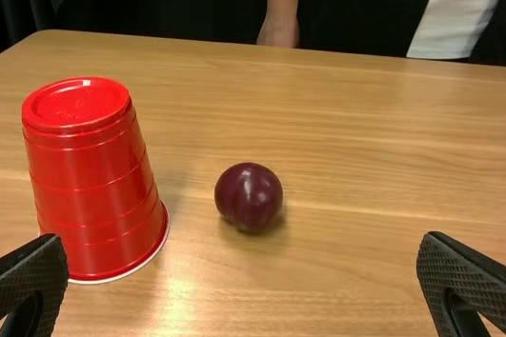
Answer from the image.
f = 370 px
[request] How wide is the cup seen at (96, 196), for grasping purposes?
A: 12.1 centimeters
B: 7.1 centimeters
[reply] B
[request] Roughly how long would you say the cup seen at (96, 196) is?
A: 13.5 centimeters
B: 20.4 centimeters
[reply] A
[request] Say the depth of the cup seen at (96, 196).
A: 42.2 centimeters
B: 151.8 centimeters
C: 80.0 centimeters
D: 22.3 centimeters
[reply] D
